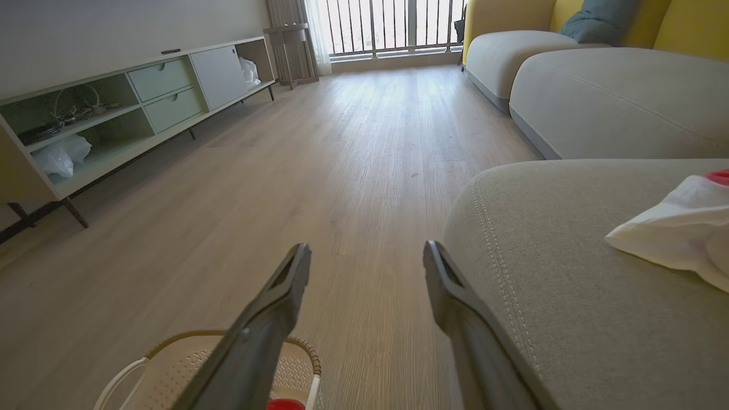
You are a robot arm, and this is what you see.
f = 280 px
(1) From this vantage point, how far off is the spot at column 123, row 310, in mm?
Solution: ~732 mm
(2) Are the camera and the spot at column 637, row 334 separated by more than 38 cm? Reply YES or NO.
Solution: NO
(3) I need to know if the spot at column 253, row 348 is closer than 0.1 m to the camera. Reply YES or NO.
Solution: YES
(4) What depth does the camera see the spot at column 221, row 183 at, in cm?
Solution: ~128.9 cm
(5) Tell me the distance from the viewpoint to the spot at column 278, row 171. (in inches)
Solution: ~51.8 in
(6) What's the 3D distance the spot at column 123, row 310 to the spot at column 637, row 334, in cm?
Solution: ~100.4 cm
